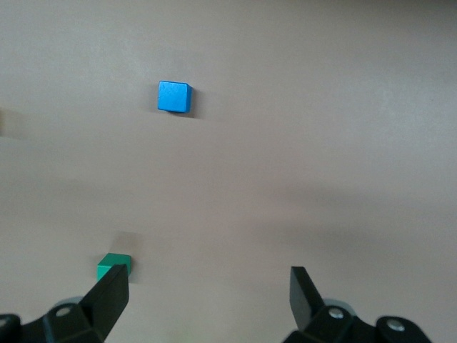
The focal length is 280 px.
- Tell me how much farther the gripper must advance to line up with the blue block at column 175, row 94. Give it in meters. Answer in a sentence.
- The forward offset of the blue block at column 175, row 94 from the gripper's fingertips along the approach axis is 0.328 m.
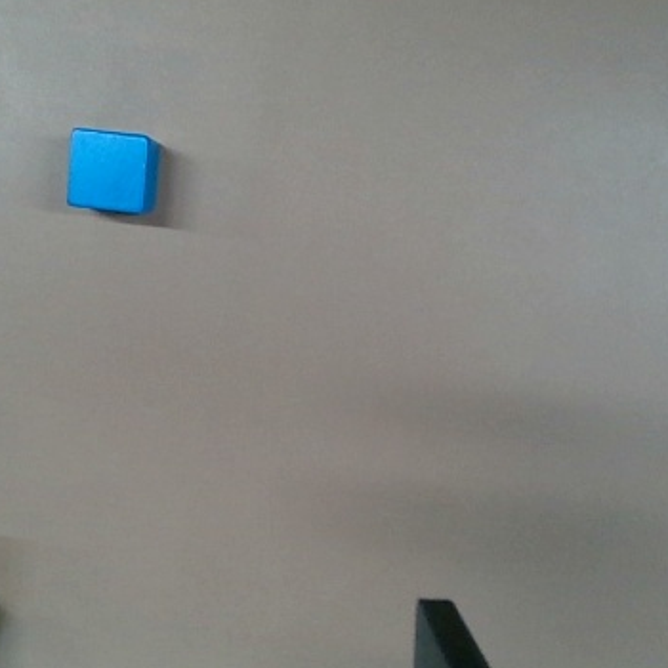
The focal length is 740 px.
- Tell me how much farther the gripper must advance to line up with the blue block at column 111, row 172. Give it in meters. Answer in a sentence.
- The forward offset of the blue block at column 111, row 172 from the gripper's fingertips along the approach axis is 0.321 m.
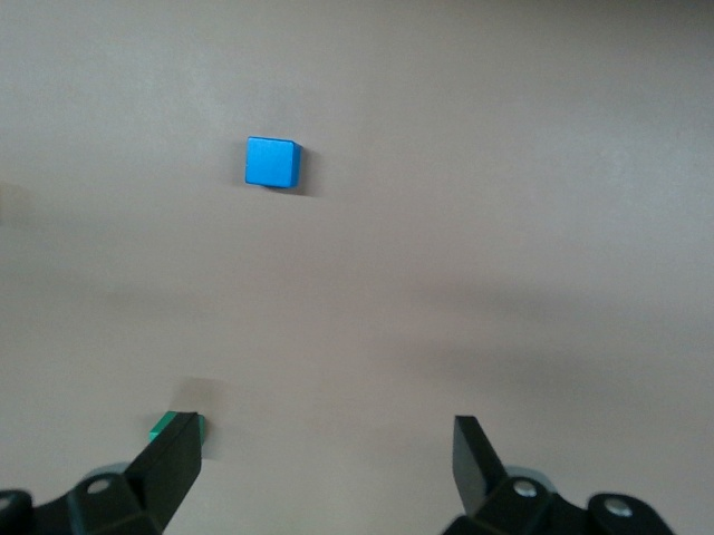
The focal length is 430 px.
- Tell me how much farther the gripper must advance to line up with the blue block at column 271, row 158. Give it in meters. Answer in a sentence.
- The forward offset of the blue block at column 271, row 158 from the gripper's fingertips along the approach axis is 0.307 m.
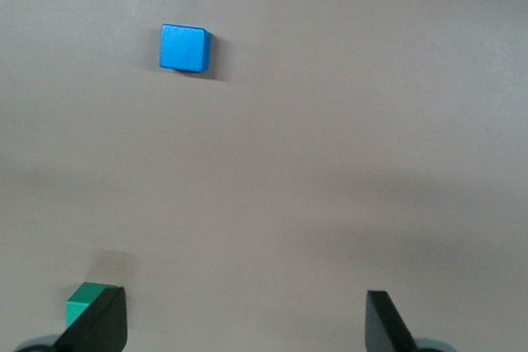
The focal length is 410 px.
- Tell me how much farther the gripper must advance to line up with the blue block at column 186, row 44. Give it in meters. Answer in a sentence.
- The forward offset of the blue block at column 186, row 44 from the gripper's fingertips along the approach axis is 0.319 m.
